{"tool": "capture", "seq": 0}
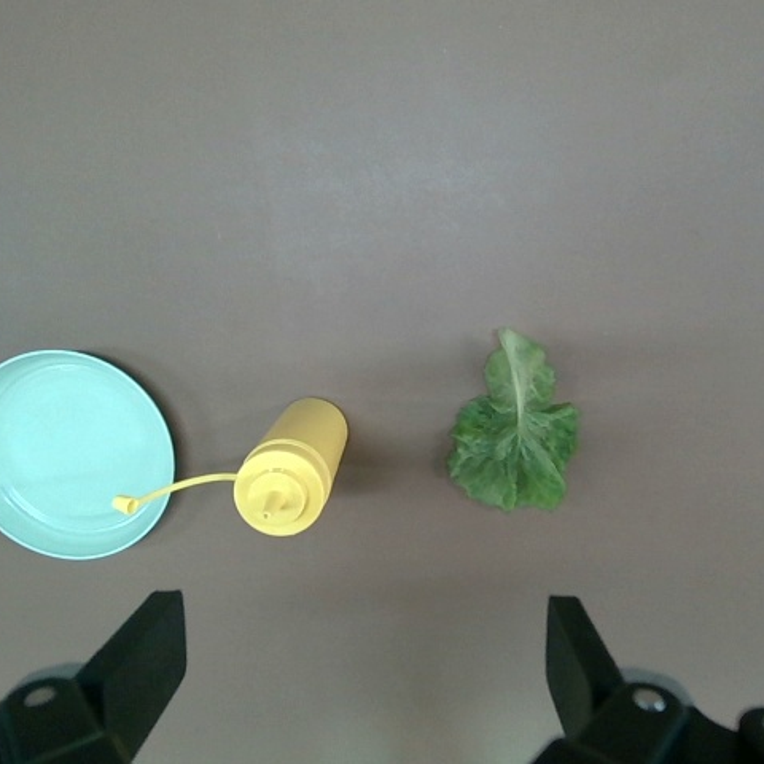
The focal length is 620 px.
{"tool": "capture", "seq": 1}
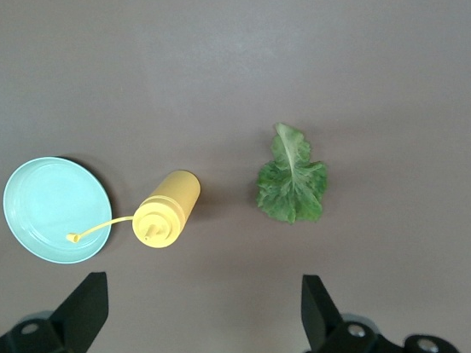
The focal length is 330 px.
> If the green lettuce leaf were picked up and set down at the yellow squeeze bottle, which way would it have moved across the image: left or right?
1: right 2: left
2: left
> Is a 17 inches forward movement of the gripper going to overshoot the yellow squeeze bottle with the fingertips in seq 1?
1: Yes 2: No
1: Yes
